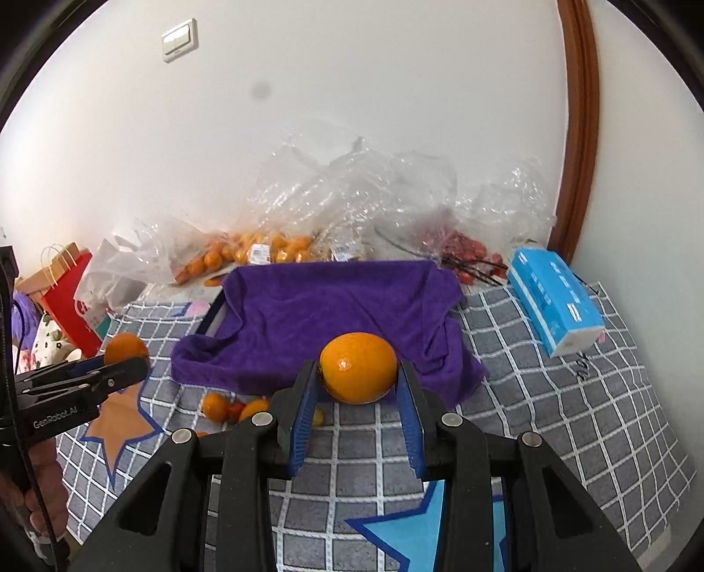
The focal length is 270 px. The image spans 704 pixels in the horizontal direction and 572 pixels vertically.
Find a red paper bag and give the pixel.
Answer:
[66,291]

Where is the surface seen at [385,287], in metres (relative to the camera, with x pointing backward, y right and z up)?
(-0.399, 0.042, 0.018)

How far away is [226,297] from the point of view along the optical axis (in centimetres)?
38.2

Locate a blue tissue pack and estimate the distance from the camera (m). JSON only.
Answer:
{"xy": [555, 304], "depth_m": 0.265}

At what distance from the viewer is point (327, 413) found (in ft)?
0.87

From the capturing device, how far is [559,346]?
0.844 ft

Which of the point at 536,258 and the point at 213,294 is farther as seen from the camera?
the point at 213,294

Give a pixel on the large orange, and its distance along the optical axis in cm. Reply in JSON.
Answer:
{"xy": [126, 348], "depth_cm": 14.6}

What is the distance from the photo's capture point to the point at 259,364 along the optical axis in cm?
31.3

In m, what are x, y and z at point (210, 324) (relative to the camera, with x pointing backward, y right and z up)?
(-0.352, -0.212, -0.036)

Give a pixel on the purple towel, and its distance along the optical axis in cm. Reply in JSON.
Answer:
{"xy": [330, 308], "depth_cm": 37.9}

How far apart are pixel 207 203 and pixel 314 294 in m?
0.35

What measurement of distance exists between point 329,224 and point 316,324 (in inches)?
7.08

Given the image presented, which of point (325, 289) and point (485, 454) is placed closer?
point (485, 454)

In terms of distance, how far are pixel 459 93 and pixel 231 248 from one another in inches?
21.05

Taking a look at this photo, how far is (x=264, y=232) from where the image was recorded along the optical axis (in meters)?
0.47

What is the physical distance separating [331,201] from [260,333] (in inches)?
9.59

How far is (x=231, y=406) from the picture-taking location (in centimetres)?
25.6

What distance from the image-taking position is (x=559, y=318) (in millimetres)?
256

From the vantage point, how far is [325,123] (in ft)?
1.35

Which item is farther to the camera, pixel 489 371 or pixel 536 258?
pixel 536 258
